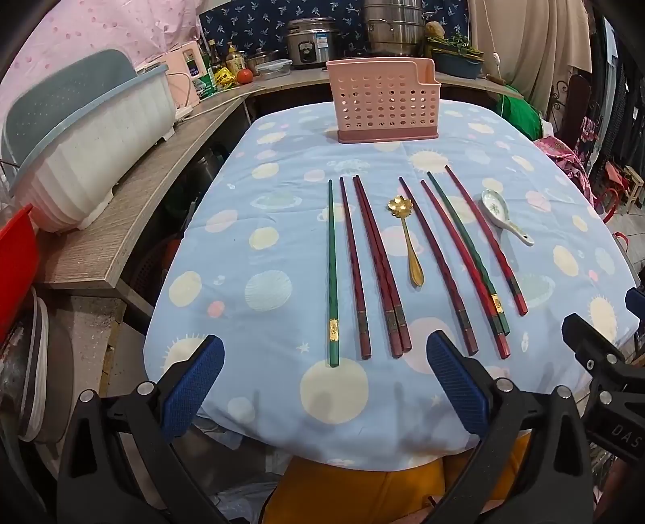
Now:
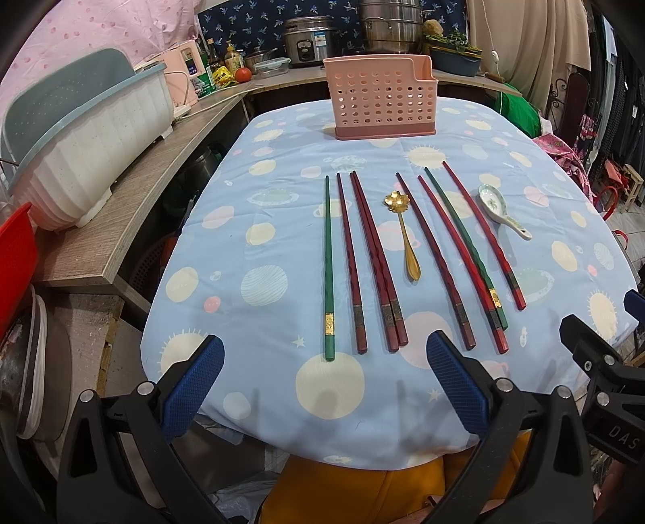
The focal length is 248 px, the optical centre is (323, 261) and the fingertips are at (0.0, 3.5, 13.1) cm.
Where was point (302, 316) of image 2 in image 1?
[306, 322]
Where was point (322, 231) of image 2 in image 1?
[326, 236]
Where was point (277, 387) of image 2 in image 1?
[278, 391]
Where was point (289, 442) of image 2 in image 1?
[288, 441]
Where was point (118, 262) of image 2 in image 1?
[121, 266]
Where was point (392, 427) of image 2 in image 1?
[390, 428]
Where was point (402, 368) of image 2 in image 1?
[400, 368]
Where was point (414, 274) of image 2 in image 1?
[417, 280]
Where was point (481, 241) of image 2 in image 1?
[483, 246]
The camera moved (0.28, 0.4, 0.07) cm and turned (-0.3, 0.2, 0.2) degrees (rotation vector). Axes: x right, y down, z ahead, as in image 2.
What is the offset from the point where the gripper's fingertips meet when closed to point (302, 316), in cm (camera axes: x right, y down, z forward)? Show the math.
Match in image 1: (306, 322)
Lens distortion: small
With the camera's turn undone = (306, 322) rotated by (0.3, -0.2, -0.2) degrees = (305, 321)
Shift in y = 321 - 316 = 5 px, too small to triangulate
Depth by eye ≈ 20.9 cm
Right of the camera = (x - centre x) · depth / focal length = (302 - 323) · 20.9 / 248 = -1.8 cm
Down from the camera = (y - centre y) · depth / focal length = (316 - 261) · 20.9 / 248 = 4.6 cm
From the fingertips = (right, down, depth) - fingertips = (-1.8, 4.6, 20.9) - (0.0, 3.5, 13.1) = (-1.8, 1.1, 7.8) cm
Would the fingertips close on that exact spot? no
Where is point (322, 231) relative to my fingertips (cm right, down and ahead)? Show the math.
Match in image 1: (326, 236)
Lens distortion: small
With the camera's turn undone = (326, 236) rotated by (0.3, -0.2, -0.2) degrees = (325, 235)
Shift in y = 235 - 231 = 4 px, too small to triangulate
Depth by eye ≈ 26.5 cm
Right of the camera = (x - centre x) · depth / focal length = (322 - 323) · 26.5 / 248 = -0.1 cm
Down from the camera = (y - centre y) · depth / focal length = (231 - 261) · 26.5 / 248 = -3.2 cm
From the fingertips = (right, down, depth) - fingertips = (-0.1, -3.2, 26.5) - (0.0, 3.5, 13.1) = (-0.1, -6.7, 13.4) cm
Would the fingertips close on that exact spot? no
